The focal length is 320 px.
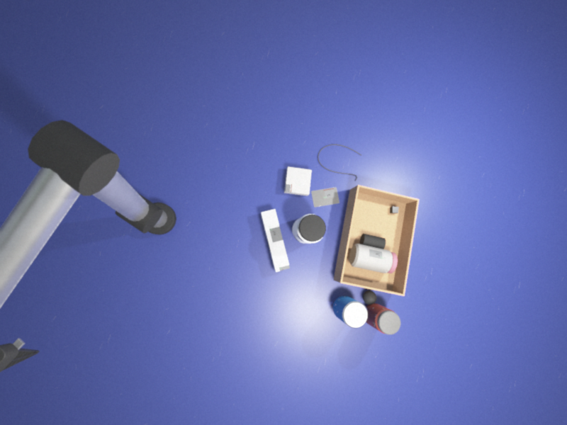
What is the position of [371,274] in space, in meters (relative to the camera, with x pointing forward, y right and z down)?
(1.015, 0.283, 0.199)

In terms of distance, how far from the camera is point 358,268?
1012 millimetres

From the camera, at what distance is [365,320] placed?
88.8 centimetres

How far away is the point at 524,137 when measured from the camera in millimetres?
1138

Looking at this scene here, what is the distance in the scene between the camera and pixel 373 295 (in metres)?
0.97

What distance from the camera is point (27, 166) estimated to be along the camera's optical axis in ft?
3.06

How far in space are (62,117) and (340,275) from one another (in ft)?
3.17

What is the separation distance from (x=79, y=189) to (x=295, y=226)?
614 mm

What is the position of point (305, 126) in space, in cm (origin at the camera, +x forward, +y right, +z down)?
(104.6, 7.1, -28.5)

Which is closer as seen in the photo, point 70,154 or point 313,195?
point 70,154

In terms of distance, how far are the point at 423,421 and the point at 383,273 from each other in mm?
469

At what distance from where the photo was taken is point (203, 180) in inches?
38.89

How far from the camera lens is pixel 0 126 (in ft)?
3.07

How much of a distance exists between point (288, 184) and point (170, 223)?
373 millimetres

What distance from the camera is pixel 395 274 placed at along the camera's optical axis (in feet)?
3.35

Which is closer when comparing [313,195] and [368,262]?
[368,262]

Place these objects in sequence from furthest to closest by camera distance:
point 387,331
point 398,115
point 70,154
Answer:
point 398,115
point 387,331
point 70,154
